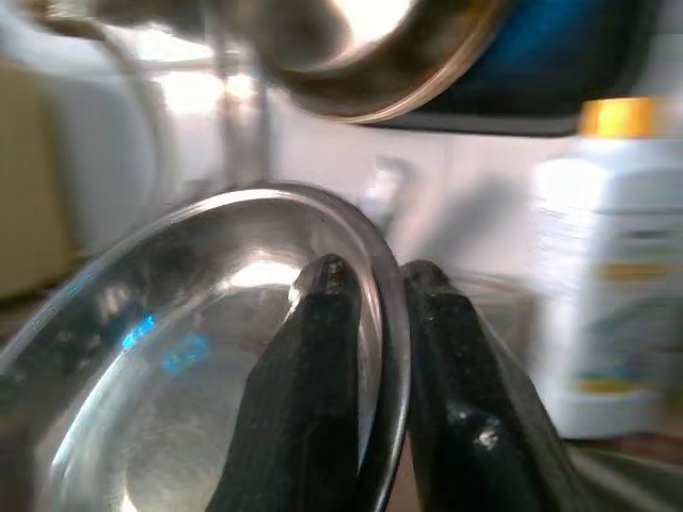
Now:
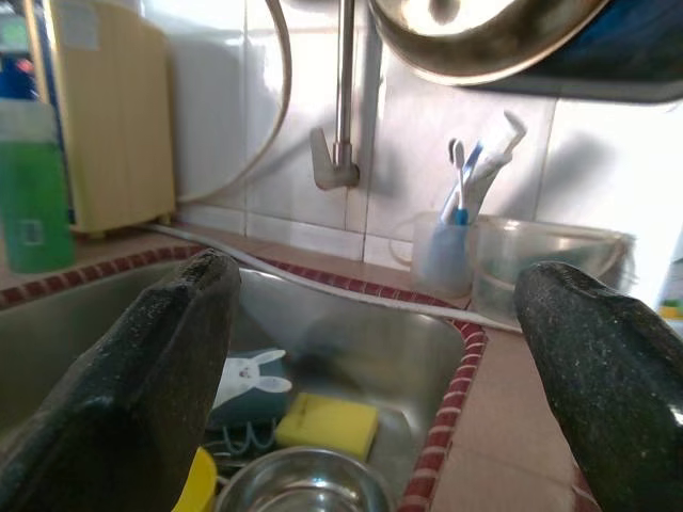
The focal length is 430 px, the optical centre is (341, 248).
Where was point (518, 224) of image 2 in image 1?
hidden
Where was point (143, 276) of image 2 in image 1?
hidden
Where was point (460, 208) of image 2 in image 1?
hidden
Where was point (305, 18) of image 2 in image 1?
[186, 53]
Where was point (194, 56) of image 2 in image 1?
[75, 97]
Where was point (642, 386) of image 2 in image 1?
on the gripper
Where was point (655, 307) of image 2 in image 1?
[570, 376]
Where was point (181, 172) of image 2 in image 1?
[75, 225]
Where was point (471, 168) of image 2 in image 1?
hidden
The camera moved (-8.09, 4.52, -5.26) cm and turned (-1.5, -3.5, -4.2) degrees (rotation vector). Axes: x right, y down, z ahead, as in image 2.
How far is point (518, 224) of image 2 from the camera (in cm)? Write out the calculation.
Match in image 1: hidden, so can't triangulate
Estimated depth ≈ 38.6 cm
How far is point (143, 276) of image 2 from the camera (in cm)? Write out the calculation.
Match in image 1: hidden, so can't triangulate
Estimated depth ≈ 52.4 cm
